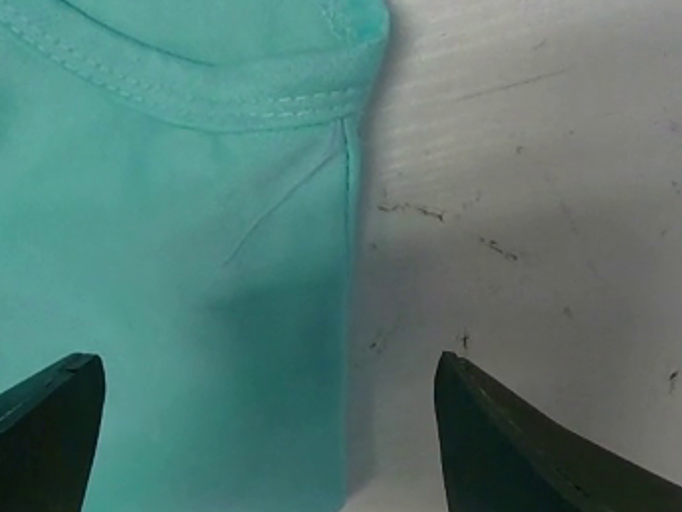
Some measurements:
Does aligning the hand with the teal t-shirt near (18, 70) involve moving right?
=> No.
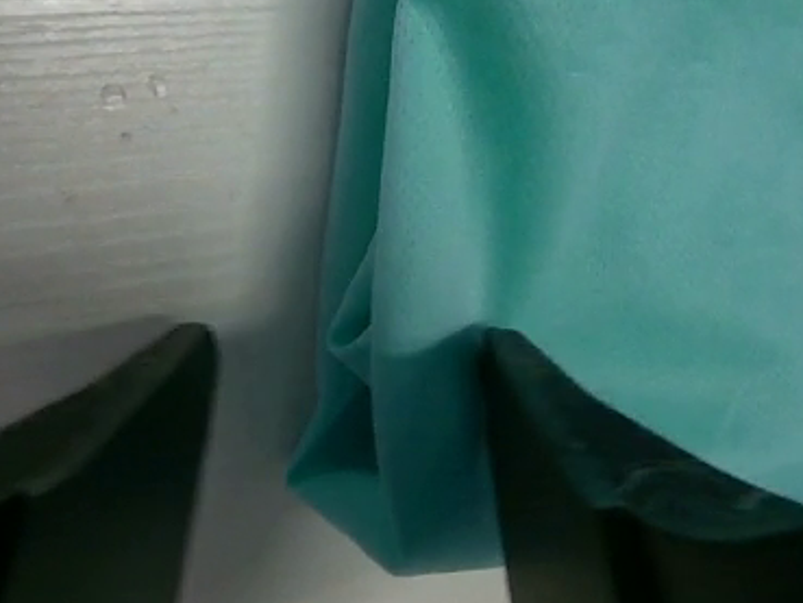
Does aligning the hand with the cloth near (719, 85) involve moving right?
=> Yes.
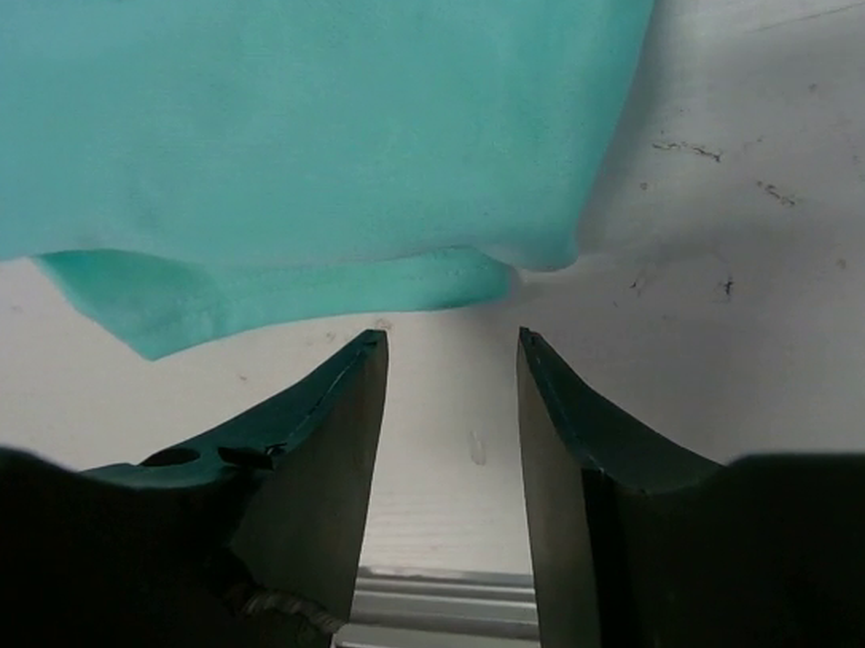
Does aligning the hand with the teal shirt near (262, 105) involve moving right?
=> No.
